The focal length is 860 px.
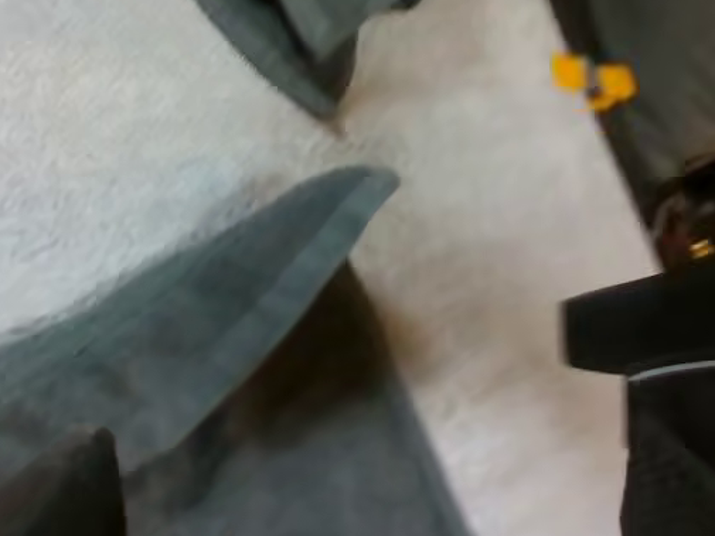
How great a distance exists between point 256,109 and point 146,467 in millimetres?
196

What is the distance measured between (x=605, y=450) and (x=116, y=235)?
0.35 m

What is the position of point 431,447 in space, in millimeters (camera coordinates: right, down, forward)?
(37, 91, 441)

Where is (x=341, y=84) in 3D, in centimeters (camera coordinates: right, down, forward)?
(-0.8, -9.9, 46.4)

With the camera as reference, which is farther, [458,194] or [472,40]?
[472,40]

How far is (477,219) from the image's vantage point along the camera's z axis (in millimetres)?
545

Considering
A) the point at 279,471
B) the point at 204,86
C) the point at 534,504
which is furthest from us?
the point at 534,504

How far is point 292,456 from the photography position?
0.37 m

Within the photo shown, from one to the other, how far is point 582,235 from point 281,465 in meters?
0.35

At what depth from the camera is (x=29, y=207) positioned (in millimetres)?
327

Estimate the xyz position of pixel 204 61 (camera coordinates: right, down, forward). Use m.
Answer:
(-0.074, -0.101, 0.419)

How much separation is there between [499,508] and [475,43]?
1.074ft

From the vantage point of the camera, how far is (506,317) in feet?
1.74

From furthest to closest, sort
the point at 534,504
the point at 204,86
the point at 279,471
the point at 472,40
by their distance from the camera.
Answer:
the point at 472,40 > the point at 534,504 > the point at 204,86 > the point at 279,471

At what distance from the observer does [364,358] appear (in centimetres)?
42.2

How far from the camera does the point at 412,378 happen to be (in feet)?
1.48

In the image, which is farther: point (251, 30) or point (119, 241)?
point (251, 30)

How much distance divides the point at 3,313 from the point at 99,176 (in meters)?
0.07

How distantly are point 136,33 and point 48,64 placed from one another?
53mm

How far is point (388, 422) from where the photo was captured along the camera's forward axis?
0.42 metres

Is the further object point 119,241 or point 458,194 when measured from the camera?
point 458,194

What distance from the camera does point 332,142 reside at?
0.47 metres

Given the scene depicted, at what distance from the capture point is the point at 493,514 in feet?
1.50
